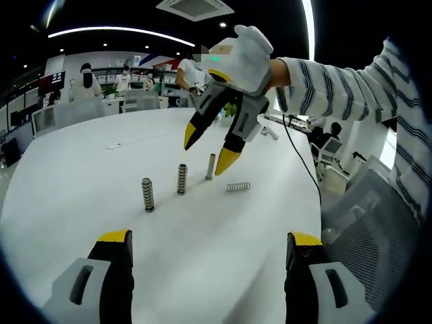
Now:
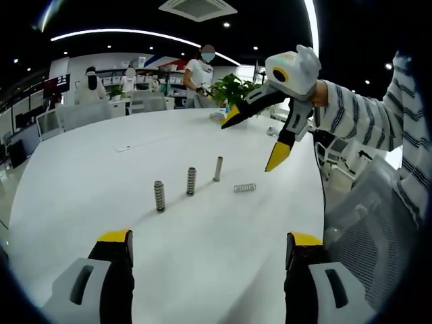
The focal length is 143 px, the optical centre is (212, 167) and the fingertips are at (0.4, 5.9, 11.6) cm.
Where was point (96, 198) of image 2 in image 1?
[86, 196]
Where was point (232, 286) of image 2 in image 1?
[231, 286]
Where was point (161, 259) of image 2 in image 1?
[154, 258]
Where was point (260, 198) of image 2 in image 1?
[255, 197]
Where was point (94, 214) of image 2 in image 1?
[84, 213]
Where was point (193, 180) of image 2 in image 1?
[184, 178]
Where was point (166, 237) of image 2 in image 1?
[155, 238]
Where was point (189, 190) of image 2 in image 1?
[180, 189]
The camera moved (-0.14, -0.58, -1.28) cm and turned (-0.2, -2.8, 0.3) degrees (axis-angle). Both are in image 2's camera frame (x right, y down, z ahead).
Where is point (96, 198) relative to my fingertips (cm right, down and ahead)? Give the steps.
In image 1: (86, 196)
Lens distortion: too large to triangulate
Depth ≈ 20.9 cm
Right of the camera ≈ -23.0 cm
Down from the camera ≈ 6.2 cm
Offset = (right, down, depth) - fingertips = (-23.0, 6.2, 20.9) - (0.4, 5.9, 11.6) = (-23.4, 0.3, 9.3) cm
Is that point where the fingertips would close? no
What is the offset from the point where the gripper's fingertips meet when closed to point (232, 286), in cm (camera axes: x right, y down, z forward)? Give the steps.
In image 1: (231, 286)
Lens distortion: too large to triangulate
Depth ≈ 12.9 cm
Right of the camera ≈ 2.5 cm
Down from the camera ≈ 14.7 cm
Offset = (right, down, depth) - fingertips = (2.5, 14.7, 12.9) - (0.4, 5.9, 11.6) = (2.1, 8.8, 1.3) cm
Is that point where the fingertips would close? no
